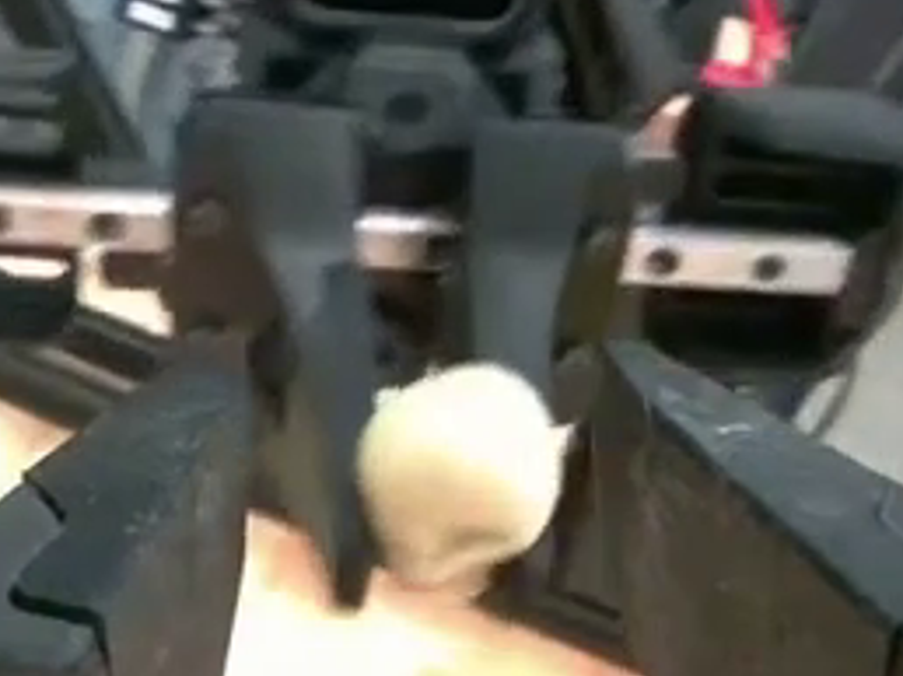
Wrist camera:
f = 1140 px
[request] How far away from the viewer does the skull sit?
[reply] It's 12.6 cm away.
[request] Please work out how wide the skull is.
[reply] Looks like 2.6 cm.
